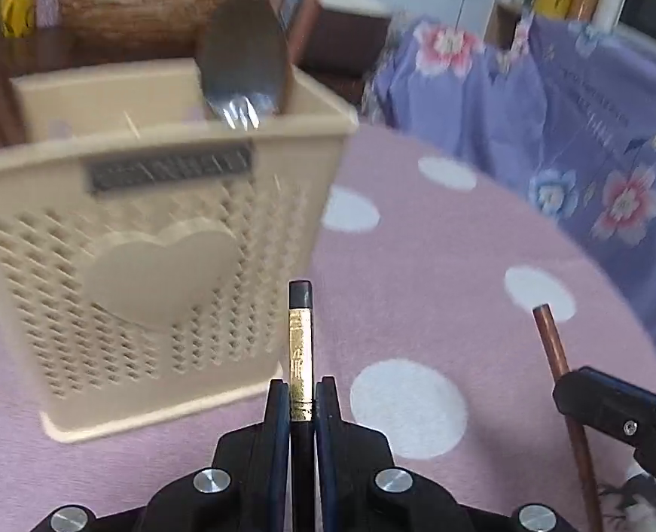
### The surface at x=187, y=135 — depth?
5.0 in

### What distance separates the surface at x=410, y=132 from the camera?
30.6 in

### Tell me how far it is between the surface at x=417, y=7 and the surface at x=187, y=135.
48.8 in

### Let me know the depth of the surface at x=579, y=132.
33.7 in

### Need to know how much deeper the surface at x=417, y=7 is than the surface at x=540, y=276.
28.7 in

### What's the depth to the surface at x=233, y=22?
6.3 in

